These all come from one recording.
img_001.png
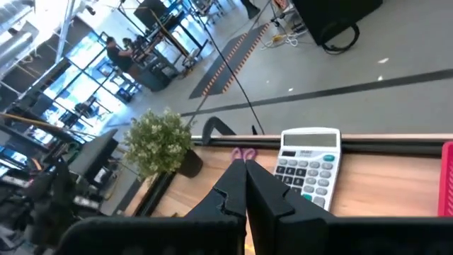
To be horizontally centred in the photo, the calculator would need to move left.
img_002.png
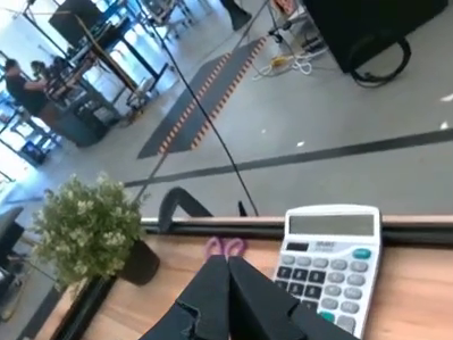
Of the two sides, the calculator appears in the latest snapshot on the right.
